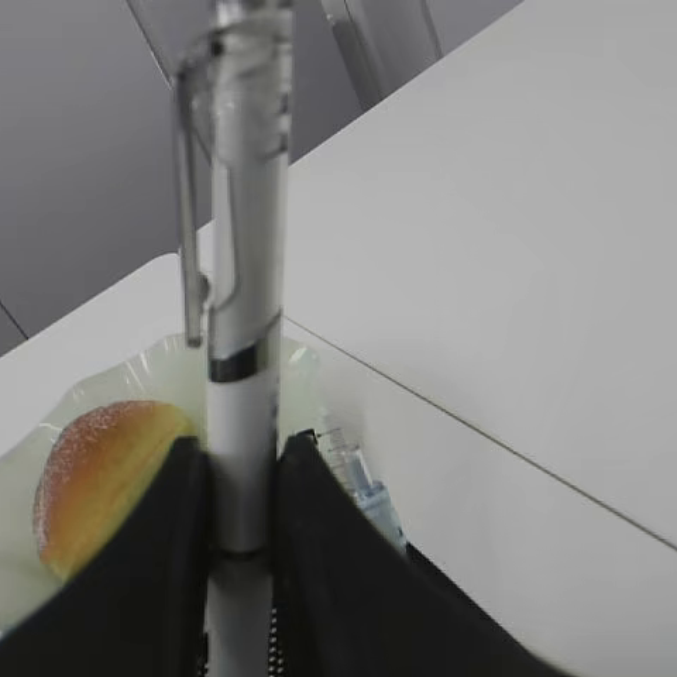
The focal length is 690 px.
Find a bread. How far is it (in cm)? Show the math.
Location: (109, 454)
Edges: (38, 546), (152, 402)
Size in the image = sqrt((152 - 38)**2 + (546 - 402)**2) = 184 px
True size ~ 10.0 cm
Depth = focal length * true size / size in the image = 690 * 10.0 / 184 = 37.5 cm
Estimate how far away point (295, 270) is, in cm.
58.9
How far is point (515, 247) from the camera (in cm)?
46.8
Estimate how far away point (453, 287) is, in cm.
46.5
